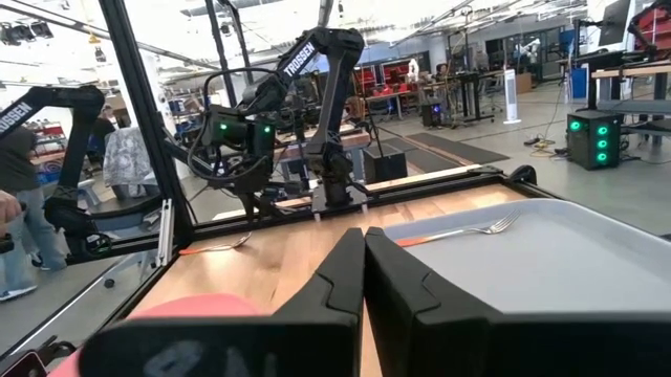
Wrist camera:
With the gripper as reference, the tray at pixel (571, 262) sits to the right.
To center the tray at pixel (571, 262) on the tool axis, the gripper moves 0.288 m to the right and 0.182 m down.
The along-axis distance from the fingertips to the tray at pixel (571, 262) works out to 0.268 m.
